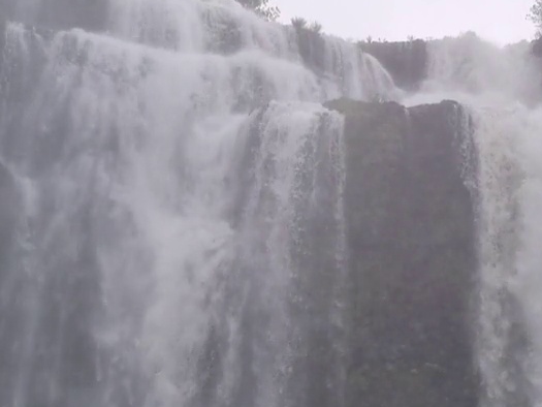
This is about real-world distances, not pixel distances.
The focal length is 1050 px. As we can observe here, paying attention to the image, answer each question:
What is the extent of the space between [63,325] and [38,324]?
1.48 feet

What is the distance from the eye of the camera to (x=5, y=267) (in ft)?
63.7

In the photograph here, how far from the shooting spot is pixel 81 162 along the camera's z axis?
2037 centimetres

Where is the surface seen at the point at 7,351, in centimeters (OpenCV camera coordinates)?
(-461, 262, 1899)

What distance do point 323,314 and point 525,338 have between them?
11.5ft

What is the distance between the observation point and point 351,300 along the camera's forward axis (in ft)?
59.6

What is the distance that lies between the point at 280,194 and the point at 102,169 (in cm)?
355

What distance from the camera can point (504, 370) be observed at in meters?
17.4

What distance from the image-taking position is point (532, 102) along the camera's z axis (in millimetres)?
24277

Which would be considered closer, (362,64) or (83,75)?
(83,75)

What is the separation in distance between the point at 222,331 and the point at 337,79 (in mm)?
8284

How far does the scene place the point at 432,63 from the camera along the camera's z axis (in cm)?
2627

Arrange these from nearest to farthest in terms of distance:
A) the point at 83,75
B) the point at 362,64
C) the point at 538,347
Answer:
the point at 538,347 → the point at 83,75 → the point at 362,64

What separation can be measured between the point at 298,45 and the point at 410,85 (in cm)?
338

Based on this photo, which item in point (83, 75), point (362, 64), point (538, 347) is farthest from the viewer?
point (362, 64)

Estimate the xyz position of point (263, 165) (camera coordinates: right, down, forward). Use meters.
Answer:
(-0.12, -0.69, 19.50)

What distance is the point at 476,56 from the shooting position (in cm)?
2562

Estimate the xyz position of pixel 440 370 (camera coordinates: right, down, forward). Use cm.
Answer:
(286, 282, 1748)

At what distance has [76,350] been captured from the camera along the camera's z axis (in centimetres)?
1883

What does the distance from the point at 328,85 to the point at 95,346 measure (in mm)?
8634

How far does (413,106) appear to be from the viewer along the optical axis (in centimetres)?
1941
